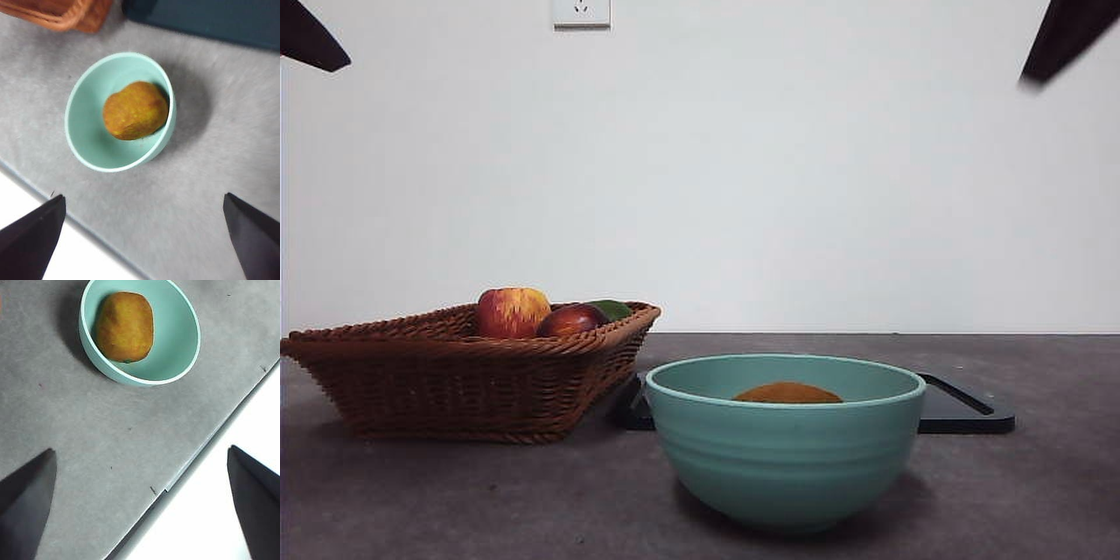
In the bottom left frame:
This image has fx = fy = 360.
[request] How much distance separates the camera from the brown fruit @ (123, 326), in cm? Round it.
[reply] That's 32 cm.
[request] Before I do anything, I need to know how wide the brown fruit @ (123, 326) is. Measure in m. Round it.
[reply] Looks like 0.06 m.
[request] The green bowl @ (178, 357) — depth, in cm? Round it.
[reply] 35 cm.
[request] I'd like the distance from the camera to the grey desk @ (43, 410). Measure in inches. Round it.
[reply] The depth is 12 in.
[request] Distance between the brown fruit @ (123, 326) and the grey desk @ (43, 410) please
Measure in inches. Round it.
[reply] 4 in
